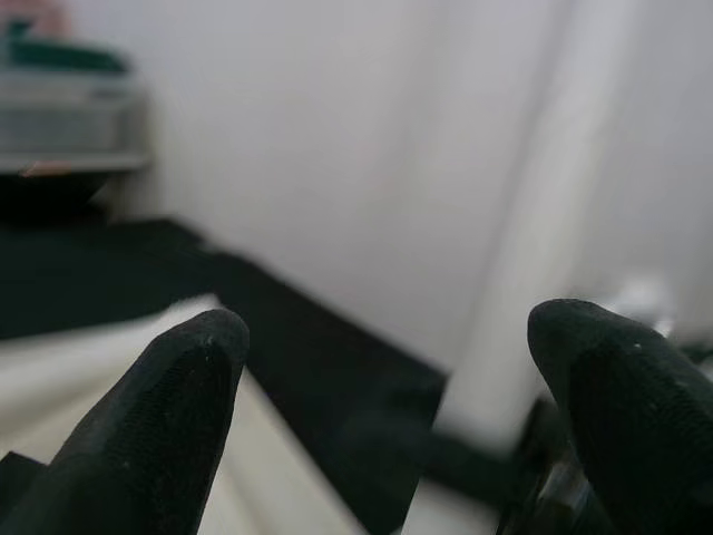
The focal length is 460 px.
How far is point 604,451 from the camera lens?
0.074 meters

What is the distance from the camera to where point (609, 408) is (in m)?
0.073

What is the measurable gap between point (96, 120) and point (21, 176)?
0.528 feet

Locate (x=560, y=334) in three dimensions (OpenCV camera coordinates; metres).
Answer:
(0.038, 0.013, 0.089)

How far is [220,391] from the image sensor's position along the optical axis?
81 millimetres

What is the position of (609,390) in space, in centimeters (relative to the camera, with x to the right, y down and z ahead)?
(4.0, 2.0, 7.4)

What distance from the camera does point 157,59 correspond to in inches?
30.80

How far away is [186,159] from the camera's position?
781 millimetres

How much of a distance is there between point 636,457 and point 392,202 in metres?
0.458

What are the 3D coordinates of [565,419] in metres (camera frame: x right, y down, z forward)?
(0.037, 0.028, 0.084)

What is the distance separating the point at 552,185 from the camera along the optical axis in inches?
14.96

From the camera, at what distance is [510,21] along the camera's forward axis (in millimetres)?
372

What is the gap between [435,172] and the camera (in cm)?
46.8

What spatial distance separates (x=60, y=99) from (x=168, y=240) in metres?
0.322

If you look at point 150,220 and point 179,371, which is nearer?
point 179,371

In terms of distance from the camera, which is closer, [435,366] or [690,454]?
[690,454]

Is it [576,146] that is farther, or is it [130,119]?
[130,119]

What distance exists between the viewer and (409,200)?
498mm

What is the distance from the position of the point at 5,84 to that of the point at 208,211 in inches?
15.78

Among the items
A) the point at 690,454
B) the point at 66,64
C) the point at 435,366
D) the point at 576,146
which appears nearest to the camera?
the point at 690,454

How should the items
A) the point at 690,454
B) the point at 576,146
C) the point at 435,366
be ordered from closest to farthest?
the point at 690,454 → the point at 576,146 → the point at 435,366
